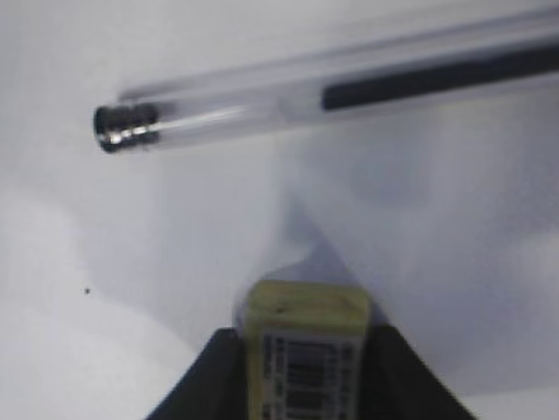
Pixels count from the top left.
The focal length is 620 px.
Between the point at [372, 309] and the barcode label located at [304, 373], the distance is 19 millimeters.
The distance between the camera and the point at [478, 318] comes out to 114 millimeters.
The 3D distance between the point at [478, 318] and the point at [443, 203] comes to 24 millimeters.
The distance from the camera to the point at [223, 257] is 117 millimeters.
